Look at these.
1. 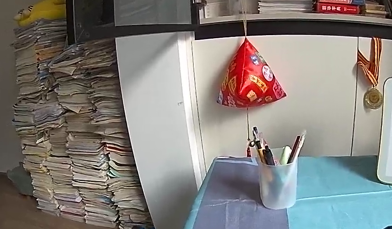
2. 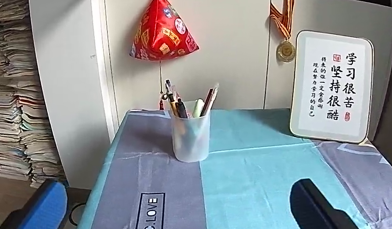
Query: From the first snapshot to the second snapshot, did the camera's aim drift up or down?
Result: down
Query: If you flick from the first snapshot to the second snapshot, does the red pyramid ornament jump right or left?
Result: left
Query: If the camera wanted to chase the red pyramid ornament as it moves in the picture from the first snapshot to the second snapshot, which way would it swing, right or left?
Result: left
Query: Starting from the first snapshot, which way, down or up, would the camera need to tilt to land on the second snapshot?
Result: down
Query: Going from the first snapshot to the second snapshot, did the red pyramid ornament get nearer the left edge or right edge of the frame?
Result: left edge
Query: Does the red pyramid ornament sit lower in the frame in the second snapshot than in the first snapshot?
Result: no
